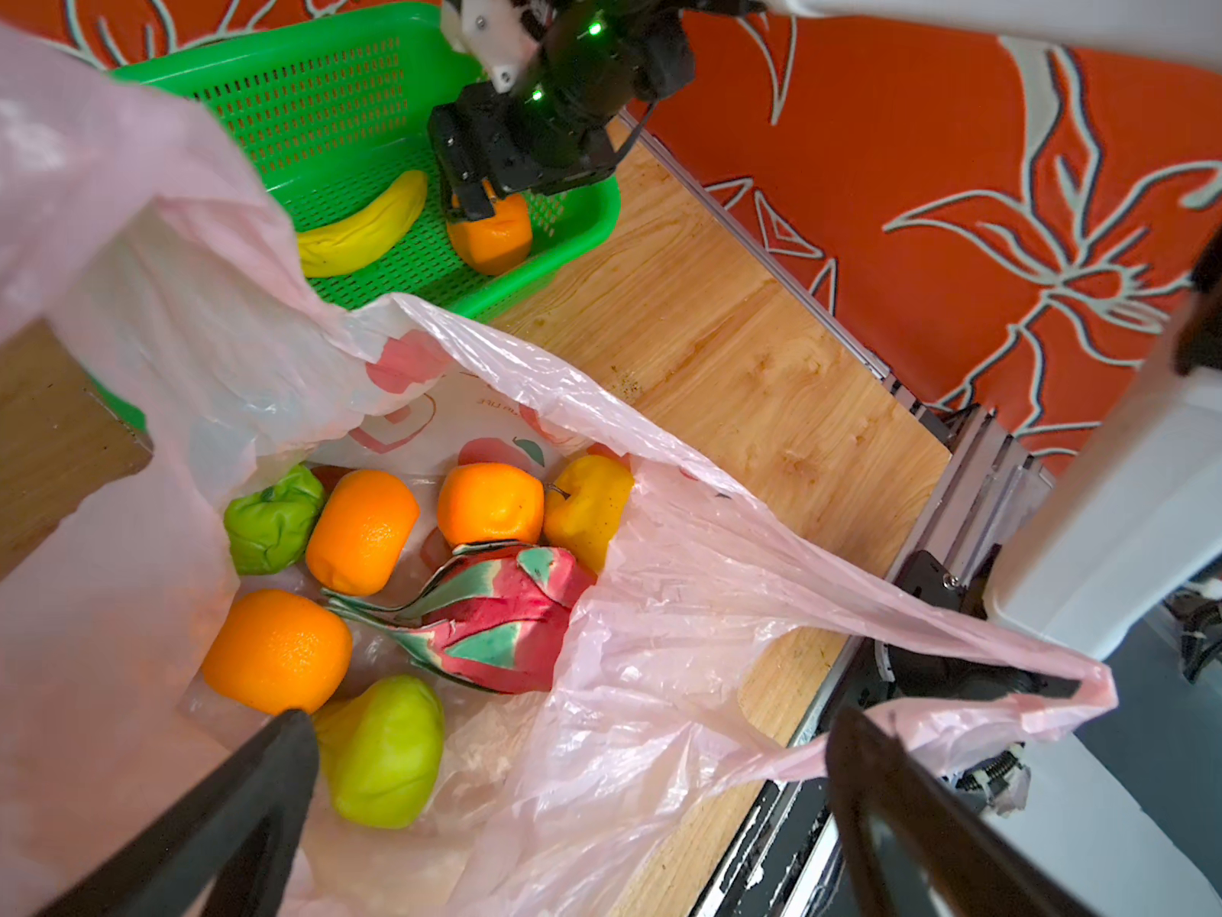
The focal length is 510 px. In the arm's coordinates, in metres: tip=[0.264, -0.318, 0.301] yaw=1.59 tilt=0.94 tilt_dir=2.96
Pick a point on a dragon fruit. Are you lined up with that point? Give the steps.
Dragon fruit: pixel (496, 626)
Spot straight below the gripper: (454, 715)
Error right in the image ≈ 0.015 m
Error up in the image ≈ 0.044 m
Image right, in the arm's axes = (cos(yaw), sin(yaw)) = (cos(1.59), sin(1.59)) = (-0.019, 1.000)
Image up, in the arm's axes = (-sin(yaw), cos(yaw)) = (-1.000, -0.019)
Move = error right × image right + error up × image up = 0.015 × (-0.019, 1.000) + 0.044 × (-1.000, -0.019) = (-0.044, 0.014) m
Goal = tip + move = (0.264, -0.318) + (-0.044, 0.014) = (0.220, -0.304) m
Length of the move = √((-0.044)² + 0.014²) = 0.046 m
Lined up (within 0.02 m)? 0.046 ≥ 0.02, so no
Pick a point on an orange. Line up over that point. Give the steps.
Orange: pixel (496, 237)
Spot straight below the gripper: (454, 715)
Error right in the image ≈ 0.002 m
Error up in the image ≈ 0.332 m
Image right, in the arm's axes = (cos(yaw), sin(yaw)) = (cos(1.59), sin(1.59)) = (-0.019, 1.000)
Image up, in the arm's axes = (-sin(yaw), cos(yaw)) = (-1.000, -0.019)
Move = error right × image right + error up × image up = 0.002 × (-0.019, 1.000) + 0.332 × (-1.000, -0.019) = (-0.332, -0.004) m
Goal = tip + move = (0.264, -0.318) + (-0.332, -0.004) = (-0.068, -0.322) m
Length of the move = √((-0.332)² + (-0.004)²) = 0.332 m
Lined up already (within 0.02 m)? 0.332 ≥ 0.02, so no
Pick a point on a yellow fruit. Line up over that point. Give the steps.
Yellow fruit: pixel (587, 507)
Spot straight below the gripper: (454, 715)
Error right in the image ≈ 0.073 m
Error up in the image ≈ 0.118 m
Image right, in the arm's axes = (cos(yaw), sin(yaw)) = (cos(1.59), sin(1.59)) = (-0.019, 1.000)
Image up, in the arm's axes = (-sin(yaw), cos(yaw)) = (-1.000, -0.019)
Move = error right × image right + error up × image up = 0.073 × (-0.019, 1.000) + 0.118 × (-1.000, -0.019) = (-0.119, 0.071) m
Goal = tip + move = (0.264, -0.318) + (-0.119, 0.071) = (0.145, -0.247) m
Length of the move = √((-0.119)² + 0.071²) = 0.139 m
Lined up already (within 0.02 m)? 0.139 ≥ 0.02, so no
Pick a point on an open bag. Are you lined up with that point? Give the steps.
Open bag: pixel (656, 555)
Spot straight below the gripper: (454, 715)
Error right in the image ≈ 0.094 m
Error up in the image ≈ 0.075 m
Image right, in the arm's axes = (cos(yaw), sin(yaw)) = (cos(1.59), sin(1.59)) = (-0.019, 1.000)
Image up, in the arm's axes = (-sin(yaw), cos(yaw)) = (-1.000, -0.019)
Move = error right × image right + error up × image up = 0.094 × (-0.019, 1.000) + 0.075 × (-1.000, -0.019) = (-0.077, 0.093) m
Goal = tip + move = (0.264, -0.318) + (-0.077, 0.093) = (0.187, -0.225) m
Length of the move = √((-0.077)² + 0.093²) = 0.121 m
Lined up (within 0.02 m)? 0.121 ≥ 0.02, so no
